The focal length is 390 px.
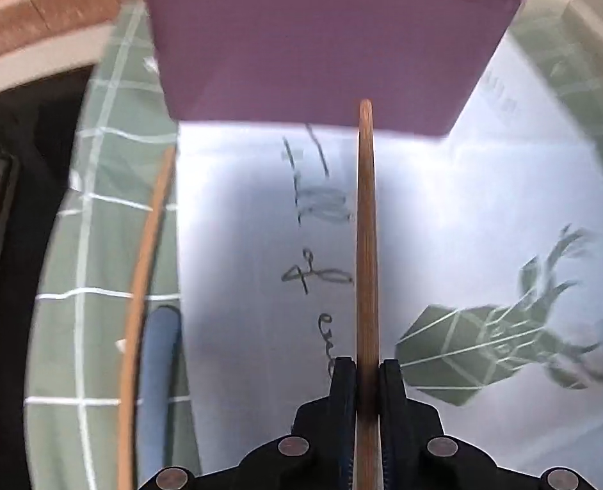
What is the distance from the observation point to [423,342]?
0.171 metres

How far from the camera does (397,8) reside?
15.4 cm

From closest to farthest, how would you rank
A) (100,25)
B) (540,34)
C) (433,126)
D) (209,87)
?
(209,87) → (433,126) → (100,25) → (540,34)

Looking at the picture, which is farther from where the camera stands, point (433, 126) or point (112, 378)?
point (433, 126)

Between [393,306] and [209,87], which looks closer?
[393,306]

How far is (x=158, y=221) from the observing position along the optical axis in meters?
0.188

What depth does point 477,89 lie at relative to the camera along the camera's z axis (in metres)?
0.262

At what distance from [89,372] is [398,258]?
6.04 inches

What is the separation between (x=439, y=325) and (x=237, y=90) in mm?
162

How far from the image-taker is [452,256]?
0.634 feet

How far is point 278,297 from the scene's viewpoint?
0.585 ft

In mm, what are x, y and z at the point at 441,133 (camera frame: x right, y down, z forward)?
(85, -70, 226)

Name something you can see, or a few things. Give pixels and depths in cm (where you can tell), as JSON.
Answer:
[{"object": "wooden chopstick", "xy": [367, 229]}, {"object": "purple utensil holder", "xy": [325, 37], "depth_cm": 17.2}]

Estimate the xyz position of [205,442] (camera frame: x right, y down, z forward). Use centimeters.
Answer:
(-4.2, 7.9, 14.3)

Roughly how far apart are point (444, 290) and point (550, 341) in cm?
6.6

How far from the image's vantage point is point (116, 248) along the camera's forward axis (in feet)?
0.563

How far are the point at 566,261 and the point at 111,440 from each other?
25.5cm

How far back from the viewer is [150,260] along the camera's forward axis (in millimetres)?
177
